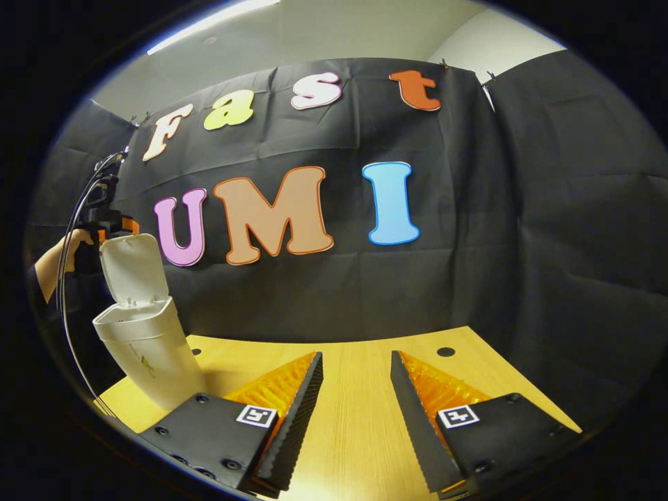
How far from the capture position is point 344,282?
625 millimetres

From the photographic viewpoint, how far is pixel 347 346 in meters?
0.592

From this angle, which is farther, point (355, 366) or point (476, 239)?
point (476, 239)

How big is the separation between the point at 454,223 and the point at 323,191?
14.87 inches

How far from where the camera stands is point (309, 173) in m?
0.589

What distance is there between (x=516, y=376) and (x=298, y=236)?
66.8 cm

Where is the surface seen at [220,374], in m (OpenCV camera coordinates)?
(-0.301, 0.343, 0.446)

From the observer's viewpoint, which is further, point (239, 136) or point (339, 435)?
point (239, 136)

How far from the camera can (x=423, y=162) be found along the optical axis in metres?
0.581

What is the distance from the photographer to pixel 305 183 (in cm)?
59.2

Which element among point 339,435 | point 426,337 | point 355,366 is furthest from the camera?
point 426,337

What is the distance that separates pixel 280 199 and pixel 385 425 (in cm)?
63.1

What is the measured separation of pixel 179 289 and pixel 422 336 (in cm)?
81.8

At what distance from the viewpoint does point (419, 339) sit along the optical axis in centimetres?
57.5

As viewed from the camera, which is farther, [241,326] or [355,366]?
[241,326]

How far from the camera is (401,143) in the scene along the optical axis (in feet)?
1.904

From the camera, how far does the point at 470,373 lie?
0.364m

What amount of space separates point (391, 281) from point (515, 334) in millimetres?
557

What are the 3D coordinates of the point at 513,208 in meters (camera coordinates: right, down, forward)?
(0.575, -0.177, 0.571)

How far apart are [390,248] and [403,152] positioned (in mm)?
321

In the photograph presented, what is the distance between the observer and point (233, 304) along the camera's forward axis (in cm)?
65.3

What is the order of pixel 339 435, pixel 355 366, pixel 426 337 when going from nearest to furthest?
pixel 339 435, pixel 355 366, pixel 426 337

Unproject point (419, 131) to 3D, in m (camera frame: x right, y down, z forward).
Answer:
(0.245, -0.420, 0.576)
